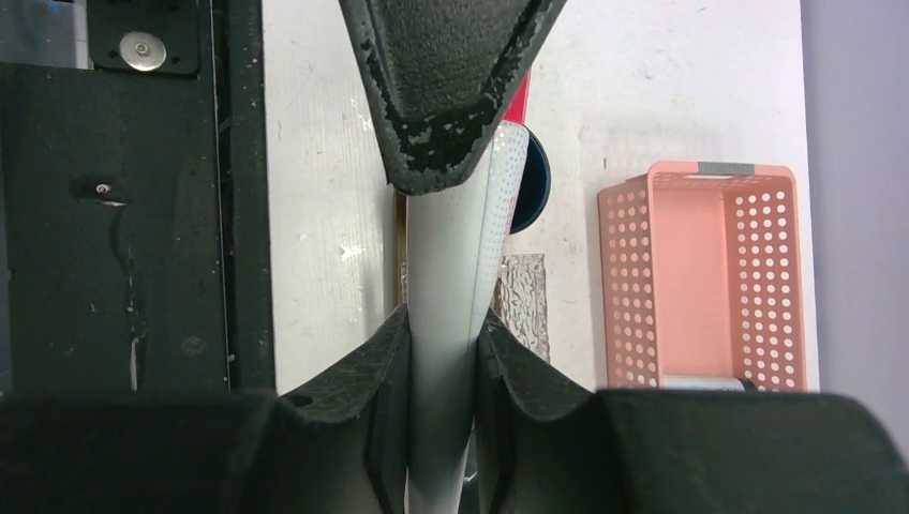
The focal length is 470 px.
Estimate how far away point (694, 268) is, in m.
0.55
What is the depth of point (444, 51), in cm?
7.1
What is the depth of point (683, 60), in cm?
55.7
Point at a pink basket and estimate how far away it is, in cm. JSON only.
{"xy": [699, 220], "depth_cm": 55.6}
